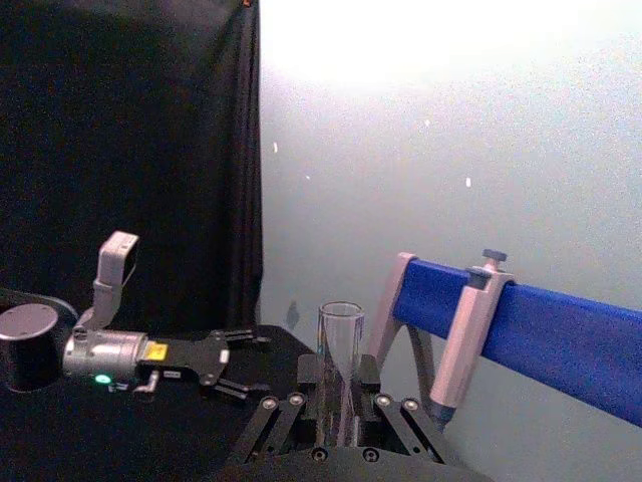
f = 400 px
Where along the depth axis is point <40, 128>, counting from the camera?
34.2 in
Compare point <237, 428> with point <399, 303>: which one is closer to the camera?
point <399, 303>
Determine whether point <574, 196> or point <267, 131> is closer to the camera.
point <574, 196>
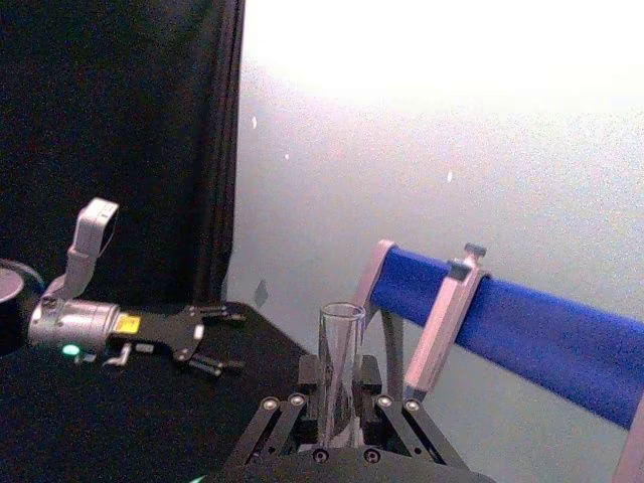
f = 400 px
Where along the depth axis is point <551, 291>, counting from the camera?
16.4 in
Compare point <427, 35> with point <488, 78>: which one is closer to the camera?
point <488, 78>
Determine whether point <578, 234> or point <24, 147> is closer to the camera.
point <578, 234>
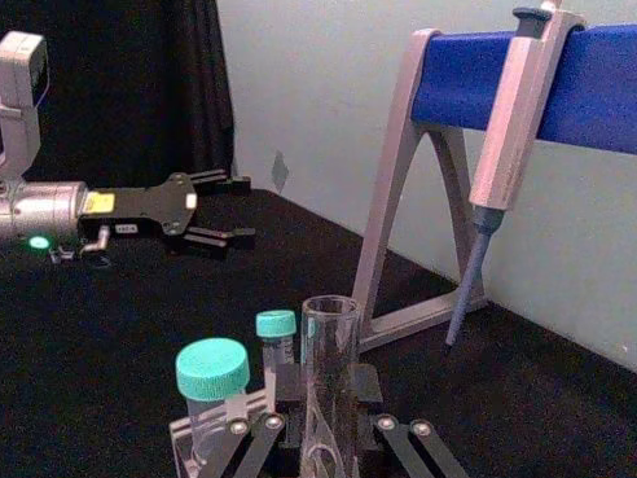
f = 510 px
Where along the depth axis is point <307, 201>, counting from the camera?
34.5 in
Determine whether point <181, 245> or point <87, 464> is closer to the camera.
point <87, 464>
